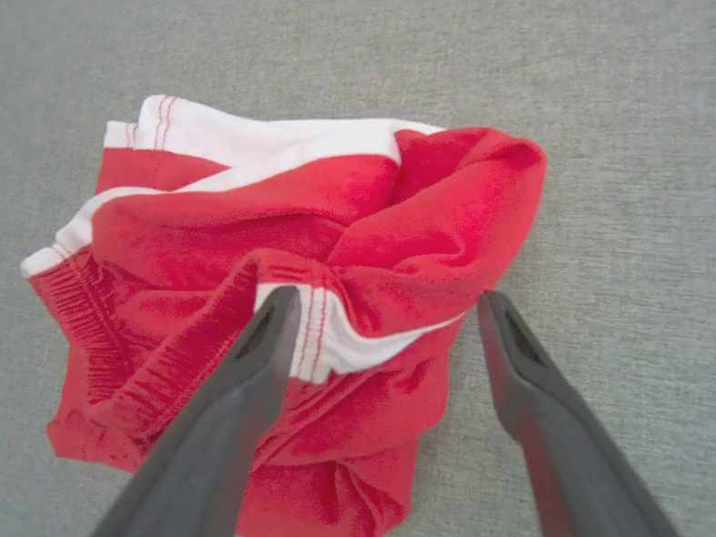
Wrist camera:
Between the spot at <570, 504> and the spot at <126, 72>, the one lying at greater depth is the spot at <126, 72>.
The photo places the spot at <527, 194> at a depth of 12.4 centimeters.
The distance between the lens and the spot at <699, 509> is 12.9 centimeters.
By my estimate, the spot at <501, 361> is 8.7 centimeters from the camera.
